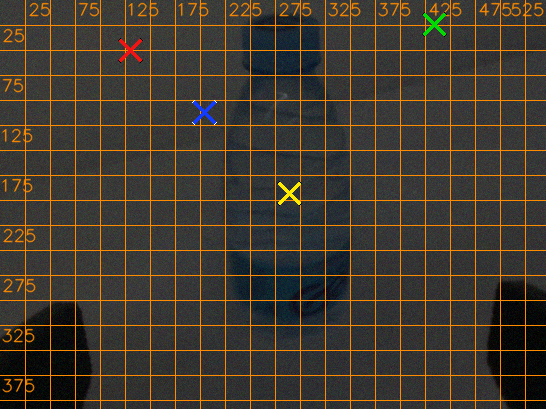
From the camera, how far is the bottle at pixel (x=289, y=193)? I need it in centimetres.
22 cm.
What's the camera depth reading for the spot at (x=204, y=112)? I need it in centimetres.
51 cm.
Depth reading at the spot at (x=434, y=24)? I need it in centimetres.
56 cm.
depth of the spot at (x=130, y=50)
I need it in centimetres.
45 cm.
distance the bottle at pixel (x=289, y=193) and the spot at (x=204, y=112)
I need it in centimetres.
31 cm.
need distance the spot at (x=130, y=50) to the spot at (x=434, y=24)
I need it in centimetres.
32 cm.
